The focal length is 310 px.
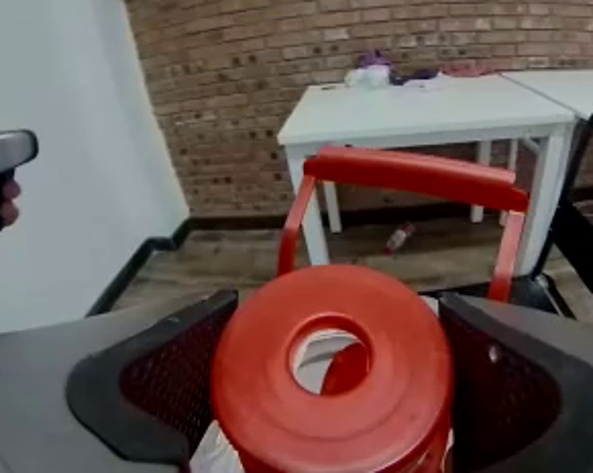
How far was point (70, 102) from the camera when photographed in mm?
1097

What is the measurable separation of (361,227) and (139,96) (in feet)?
4.25

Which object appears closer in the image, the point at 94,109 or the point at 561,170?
the point at 561,170

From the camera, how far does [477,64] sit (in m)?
1.00

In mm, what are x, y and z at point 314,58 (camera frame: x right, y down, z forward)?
(65, -727, 1120)

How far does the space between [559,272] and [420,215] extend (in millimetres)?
711

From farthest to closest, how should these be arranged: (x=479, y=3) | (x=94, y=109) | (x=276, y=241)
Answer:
(x=276, y=241) → (x=94, y=109) → (x=479, y=3)

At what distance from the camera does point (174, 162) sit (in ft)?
5.21

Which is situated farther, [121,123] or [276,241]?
[276,241]

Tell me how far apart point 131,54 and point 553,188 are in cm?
178.4

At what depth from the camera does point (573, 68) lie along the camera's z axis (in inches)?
35.72

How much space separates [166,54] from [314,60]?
0.71 meters

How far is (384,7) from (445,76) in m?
0.38

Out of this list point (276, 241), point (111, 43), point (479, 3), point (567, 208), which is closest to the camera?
point (567, 208)

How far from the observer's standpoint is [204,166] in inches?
61.72

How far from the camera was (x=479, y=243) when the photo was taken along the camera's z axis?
1329 mm

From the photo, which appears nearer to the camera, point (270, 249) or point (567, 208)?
point (567, 208)

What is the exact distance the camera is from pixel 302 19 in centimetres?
102.5

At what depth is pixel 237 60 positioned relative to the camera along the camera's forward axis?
1180mm

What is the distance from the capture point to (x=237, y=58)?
3.851 ft

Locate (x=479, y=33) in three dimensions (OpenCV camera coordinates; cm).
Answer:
(74.3, -78.6, 92.3)

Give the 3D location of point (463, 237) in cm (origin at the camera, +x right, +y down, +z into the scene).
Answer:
(79.8, 3.6, 138.3)

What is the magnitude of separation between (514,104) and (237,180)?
1.30m
